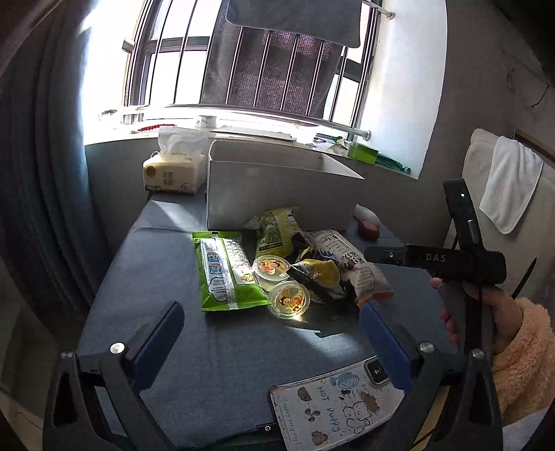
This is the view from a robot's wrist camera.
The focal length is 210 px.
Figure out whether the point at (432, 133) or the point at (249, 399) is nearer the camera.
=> The nearer one is the point at (249, 399).
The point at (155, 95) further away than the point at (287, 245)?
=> yes
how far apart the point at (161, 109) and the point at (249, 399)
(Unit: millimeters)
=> approx 1066 mm
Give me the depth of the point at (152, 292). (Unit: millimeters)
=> It's 221 mm away.
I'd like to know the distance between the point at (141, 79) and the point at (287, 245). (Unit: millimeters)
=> I get 1110 mm.
